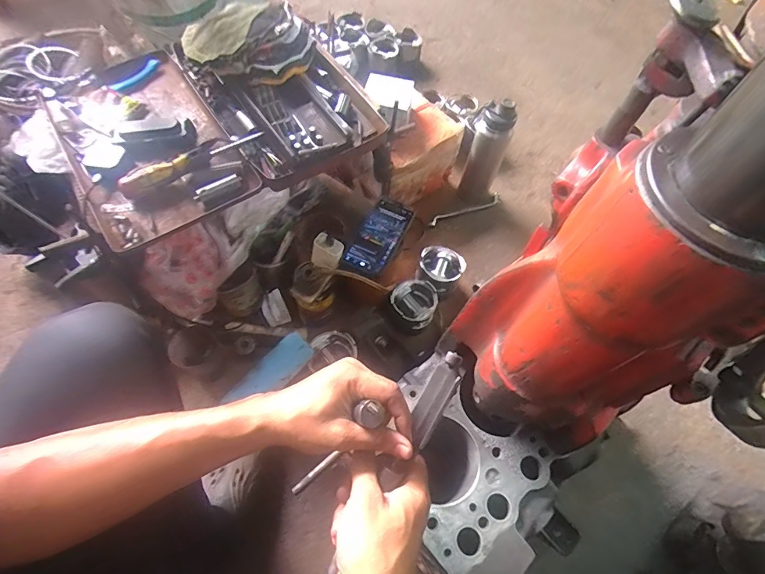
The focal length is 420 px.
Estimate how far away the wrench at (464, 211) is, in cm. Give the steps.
Opposite edges: (427, 225), (500, 197)
Real size across the view ≈ 19.6 cm
Size in pixels = √((500 − 427)² + (225 − 197)²) = 78 px
Distance = focal length × real size / size in pixels = 420 × 19.6 / 78 = 105.5 cm
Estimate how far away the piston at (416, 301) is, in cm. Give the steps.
Opposite edges: (414, 278), (414, 331)
Real size across the view ≈ 10.9 cm
Size in pixels = 331 − 278 = 53 px
Distance = focal length × real size / size in pixels = 420 × 10.9 / 53 = 86.4 cm
